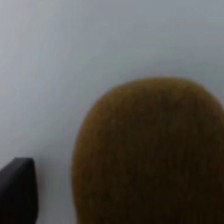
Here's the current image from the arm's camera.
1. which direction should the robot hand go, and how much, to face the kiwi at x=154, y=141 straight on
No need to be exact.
0 centimetres right / 2 centimetres up.
